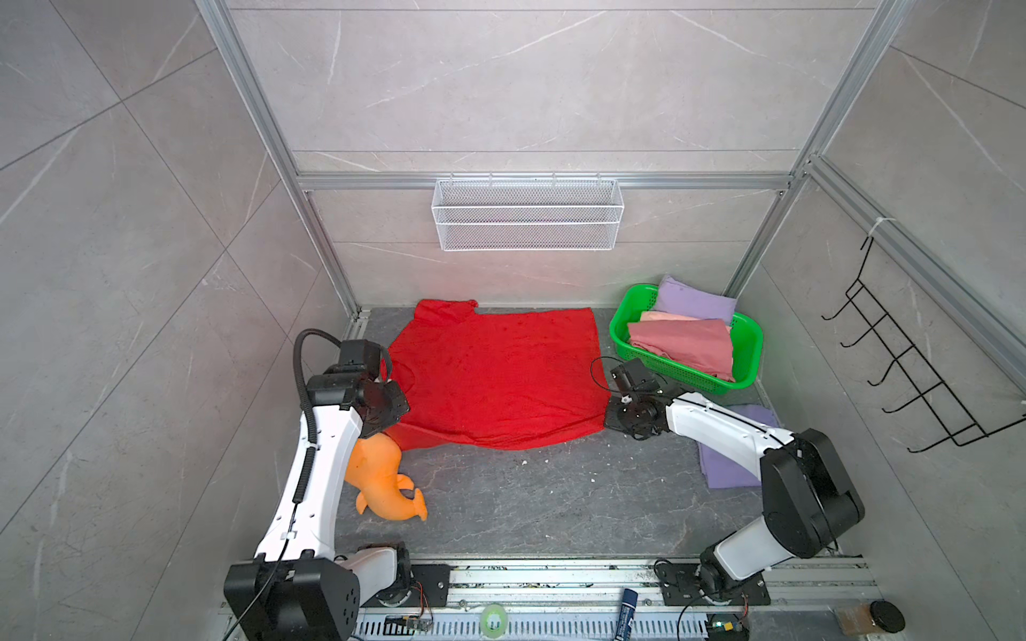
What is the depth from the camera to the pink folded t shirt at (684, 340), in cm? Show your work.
Edge pixels: (680, 366), (689, 313)
Physical span ≈ 14.9 cm
Span in pixels = √((689 − 680)² + (366 − 313)²) = 54 px
Focal length ≈ 390 px
Depth = focal length × physical span / span in pixels = 390 × 14.9 / 54 = 107.6 cm
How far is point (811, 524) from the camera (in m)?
0.442
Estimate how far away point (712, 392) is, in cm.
101.9
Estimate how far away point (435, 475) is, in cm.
89.6
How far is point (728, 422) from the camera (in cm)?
54.9
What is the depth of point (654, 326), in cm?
108.2
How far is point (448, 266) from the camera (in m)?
1.150
